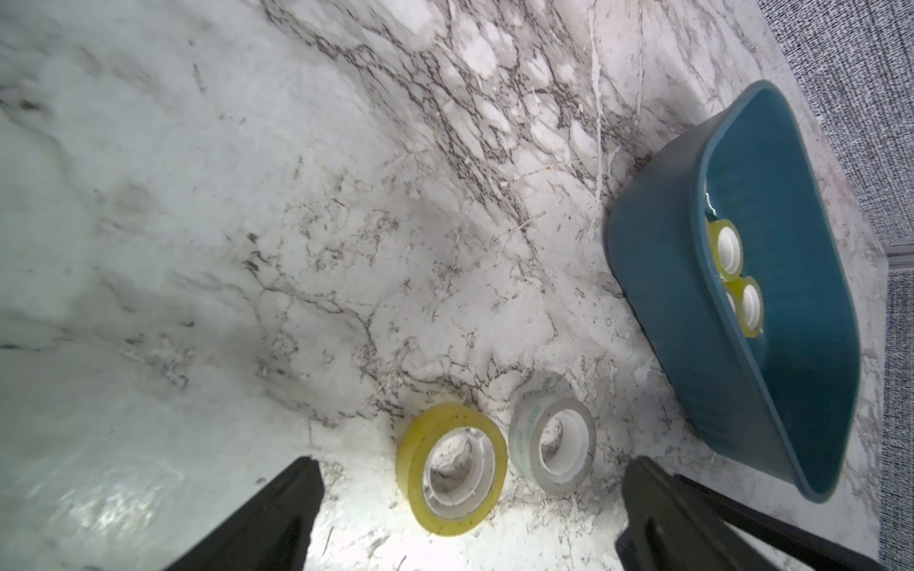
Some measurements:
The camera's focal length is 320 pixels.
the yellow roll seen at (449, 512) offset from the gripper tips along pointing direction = 1.9 cm
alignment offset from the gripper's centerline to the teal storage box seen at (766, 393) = 16.0 cm to the right, then 3.5 cm down
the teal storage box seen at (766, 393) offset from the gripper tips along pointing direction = 6.7 cm
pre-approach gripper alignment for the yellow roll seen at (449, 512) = 0.8 cm to the left, then 5.1 cm down
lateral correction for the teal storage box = Right
